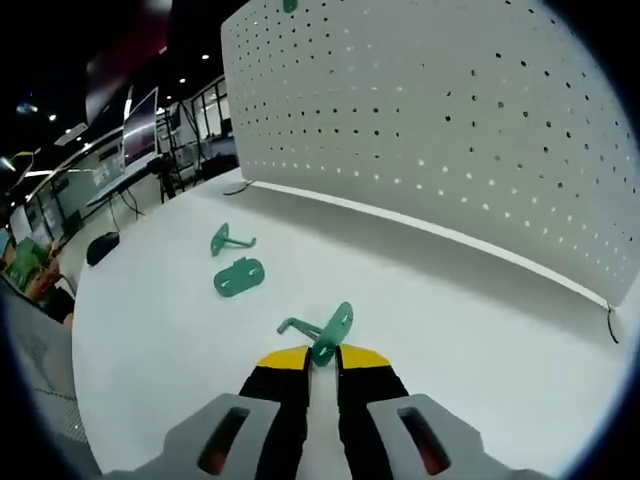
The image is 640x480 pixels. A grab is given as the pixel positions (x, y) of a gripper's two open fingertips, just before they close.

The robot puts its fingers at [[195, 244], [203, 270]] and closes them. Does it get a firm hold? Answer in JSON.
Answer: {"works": false, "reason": "misses"}

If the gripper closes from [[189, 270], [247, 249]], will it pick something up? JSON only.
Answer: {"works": false, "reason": "misses"}

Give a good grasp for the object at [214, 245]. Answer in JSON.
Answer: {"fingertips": [[207, 248], [241, 237]]}

